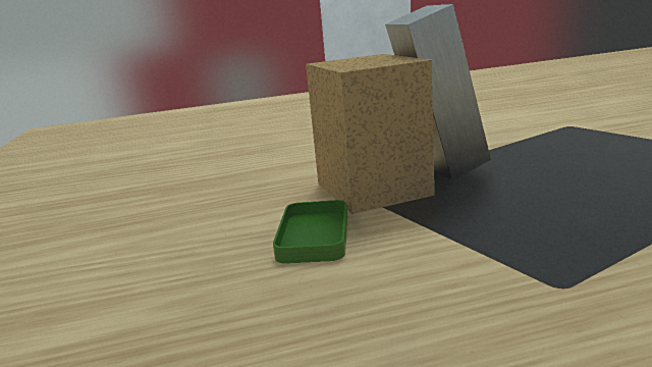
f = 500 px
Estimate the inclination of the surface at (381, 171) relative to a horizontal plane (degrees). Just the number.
90
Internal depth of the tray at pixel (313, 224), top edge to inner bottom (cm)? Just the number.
1.1
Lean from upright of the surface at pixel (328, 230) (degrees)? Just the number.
90
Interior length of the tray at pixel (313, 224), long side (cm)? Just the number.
8.1
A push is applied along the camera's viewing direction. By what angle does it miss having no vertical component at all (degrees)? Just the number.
19
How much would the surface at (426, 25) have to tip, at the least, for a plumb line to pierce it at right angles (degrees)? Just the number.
90
